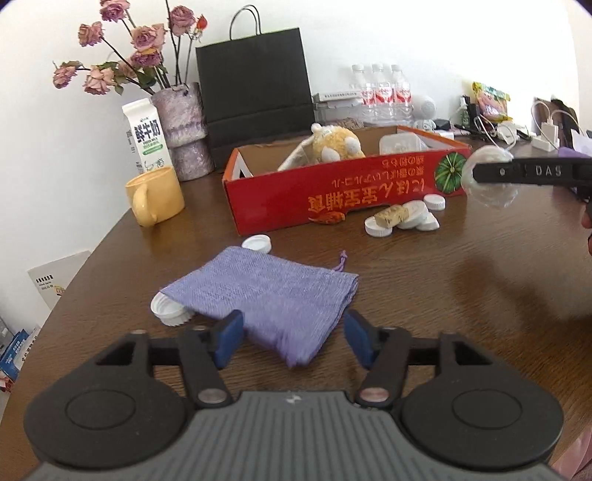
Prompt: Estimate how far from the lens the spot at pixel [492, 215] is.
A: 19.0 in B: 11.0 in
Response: B

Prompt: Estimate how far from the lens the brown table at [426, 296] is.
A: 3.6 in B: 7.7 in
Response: B

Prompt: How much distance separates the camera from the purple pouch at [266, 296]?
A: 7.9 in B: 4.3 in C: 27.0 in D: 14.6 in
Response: A

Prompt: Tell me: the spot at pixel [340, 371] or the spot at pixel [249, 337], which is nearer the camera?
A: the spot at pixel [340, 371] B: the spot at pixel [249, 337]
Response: A

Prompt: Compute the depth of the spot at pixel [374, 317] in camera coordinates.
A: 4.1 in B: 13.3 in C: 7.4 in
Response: C

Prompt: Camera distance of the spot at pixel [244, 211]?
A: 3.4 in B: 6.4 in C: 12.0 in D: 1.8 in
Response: C

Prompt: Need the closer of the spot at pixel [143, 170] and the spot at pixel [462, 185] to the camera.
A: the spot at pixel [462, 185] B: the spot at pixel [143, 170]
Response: A

